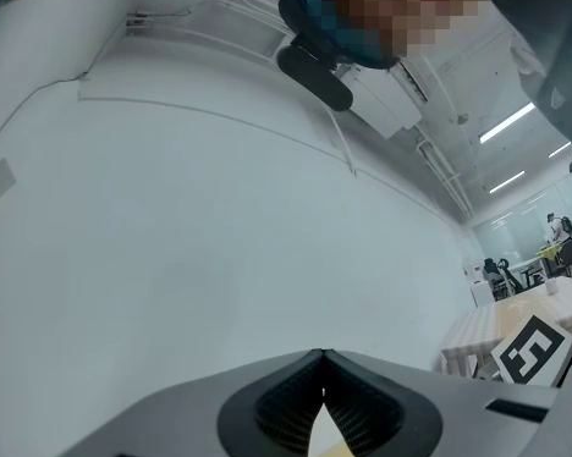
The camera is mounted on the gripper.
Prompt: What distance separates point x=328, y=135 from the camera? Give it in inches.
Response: 56.3 in

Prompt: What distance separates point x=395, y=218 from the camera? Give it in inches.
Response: 50.6 in

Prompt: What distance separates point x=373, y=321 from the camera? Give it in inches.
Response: 25.4 in

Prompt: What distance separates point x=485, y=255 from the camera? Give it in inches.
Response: 141.6 in

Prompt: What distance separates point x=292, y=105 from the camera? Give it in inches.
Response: 54.9 in

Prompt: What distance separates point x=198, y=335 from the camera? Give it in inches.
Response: 15.3 in

